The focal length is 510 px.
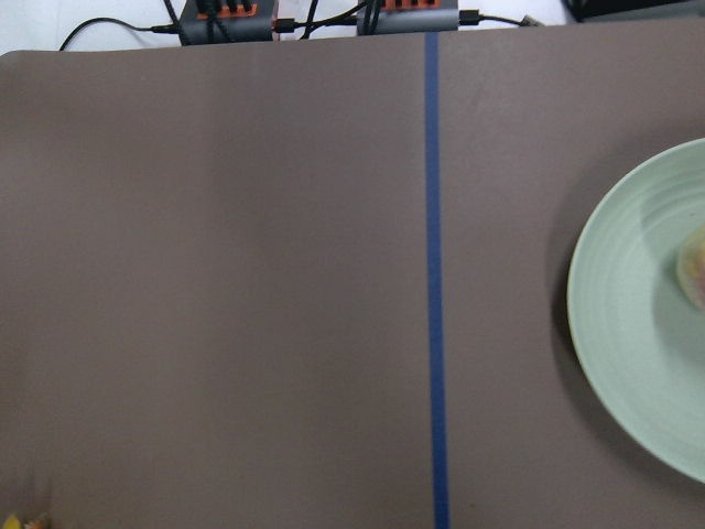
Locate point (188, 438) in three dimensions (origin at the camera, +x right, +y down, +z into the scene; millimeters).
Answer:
(-120, 128, 371)

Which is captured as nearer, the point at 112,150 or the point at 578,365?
the point at 578,365

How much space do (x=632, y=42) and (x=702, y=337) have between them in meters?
0.22

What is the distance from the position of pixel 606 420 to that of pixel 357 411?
169mm

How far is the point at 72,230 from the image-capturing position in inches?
15.73

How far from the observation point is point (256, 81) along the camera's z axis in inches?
15.72

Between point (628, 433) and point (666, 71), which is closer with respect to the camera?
point (628, 433)

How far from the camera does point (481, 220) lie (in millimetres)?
367

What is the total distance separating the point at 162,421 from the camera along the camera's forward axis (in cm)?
37.5

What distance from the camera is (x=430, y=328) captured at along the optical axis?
362 millimetres

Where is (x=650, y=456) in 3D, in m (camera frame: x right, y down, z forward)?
(0.198, 0.129, 0.336)

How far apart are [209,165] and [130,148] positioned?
0.07 meters

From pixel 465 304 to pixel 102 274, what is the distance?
0.905 ft

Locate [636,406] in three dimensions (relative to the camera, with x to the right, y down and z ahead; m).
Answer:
(0.187, 0.095, 0.335)

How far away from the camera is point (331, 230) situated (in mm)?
379

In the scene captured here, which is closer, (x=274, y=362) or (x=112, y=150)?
(x=274, y=362)

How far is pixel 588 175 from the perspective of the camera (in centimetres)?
36.4

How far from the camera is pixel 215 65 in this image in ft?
1.33

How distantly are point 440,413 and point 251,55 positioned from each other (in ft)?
1.01

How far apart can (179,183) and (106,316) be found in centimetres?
11.6

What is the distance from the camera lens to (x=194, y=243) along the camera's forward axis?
389 mm
